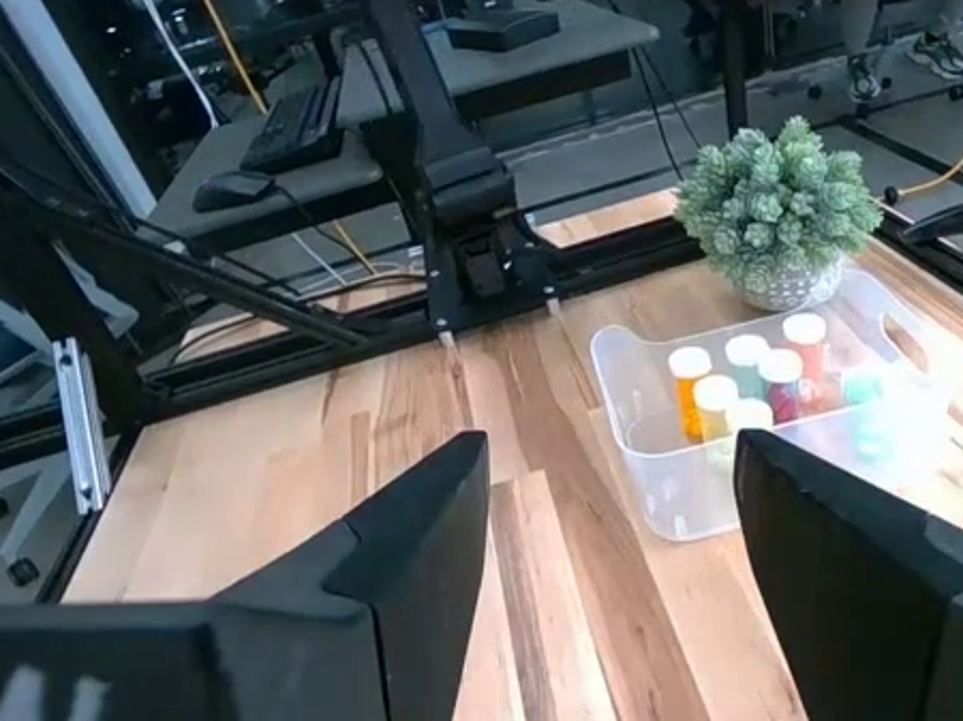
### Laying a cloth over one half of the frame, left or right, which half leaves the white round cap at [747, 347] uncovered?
left

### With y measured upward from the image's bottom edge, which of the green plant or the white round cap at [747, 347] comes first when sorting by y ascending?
the white round cap

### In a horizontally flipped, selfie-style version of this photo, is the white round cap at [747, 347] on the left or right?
left

